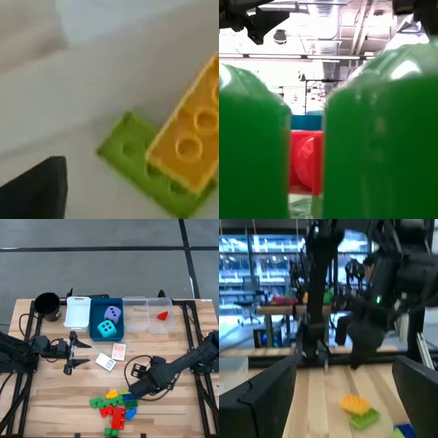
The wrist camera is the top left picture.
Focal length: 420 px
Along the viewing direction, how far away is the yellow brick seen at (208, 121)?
20.5 centimetres

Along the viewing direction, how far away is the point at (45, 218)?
8.8 centimetres

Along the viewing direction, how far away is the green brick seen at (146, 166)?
22.5 centimetres

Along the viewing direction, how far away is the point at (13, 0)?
24.2 centimetres

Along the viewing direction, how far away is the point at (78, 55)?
23.9 centimetres

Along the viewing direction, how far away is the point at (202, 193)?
22.3 centimetres

